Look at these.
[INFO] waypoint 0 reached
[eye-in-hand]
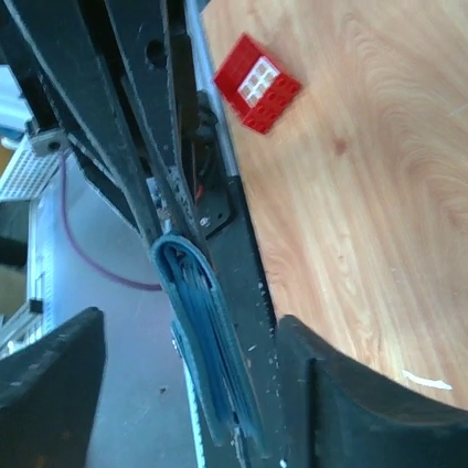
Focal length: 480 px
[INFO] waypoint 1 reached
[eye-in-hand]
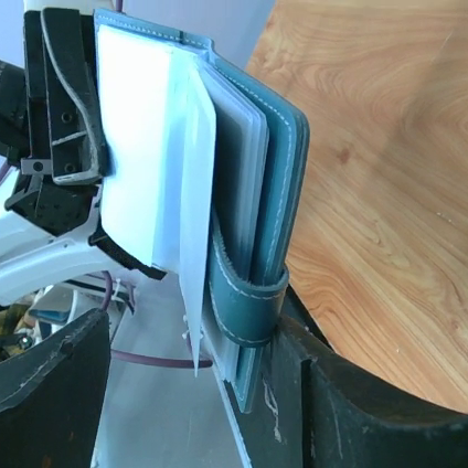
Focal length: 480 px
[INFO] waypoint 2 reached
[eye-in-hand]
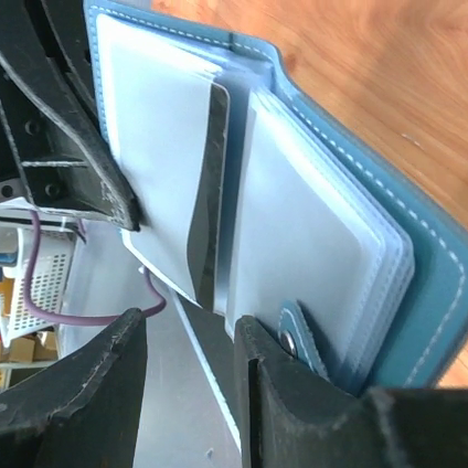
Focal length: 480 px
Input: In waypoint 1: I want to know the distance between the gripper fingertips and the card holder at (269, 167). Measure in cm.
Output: about 5.6 centimeters
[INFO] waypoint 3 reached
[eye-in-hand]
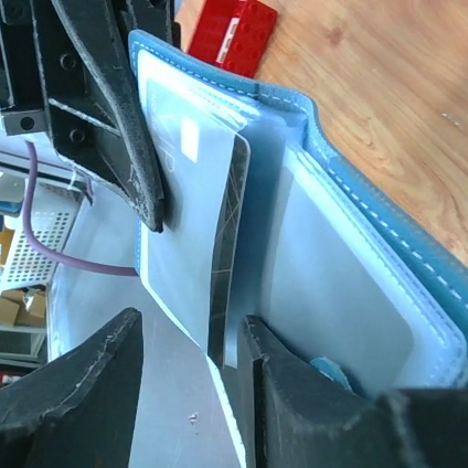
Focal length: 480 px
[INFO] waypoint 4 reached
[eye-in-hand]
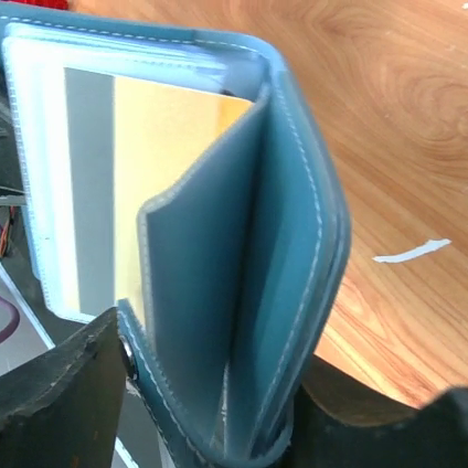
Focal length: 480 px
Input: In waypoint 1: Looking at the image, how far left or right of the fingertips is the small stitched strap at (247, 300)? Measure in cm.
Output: right by 1.7 centimeters
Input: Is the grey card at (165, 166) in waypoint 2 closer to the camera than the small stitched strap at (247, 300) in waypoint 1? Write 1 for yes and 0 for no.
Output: 0
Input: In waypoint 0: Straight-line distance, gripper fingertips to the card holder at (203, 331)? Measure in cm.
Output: about 0.6 centimeters
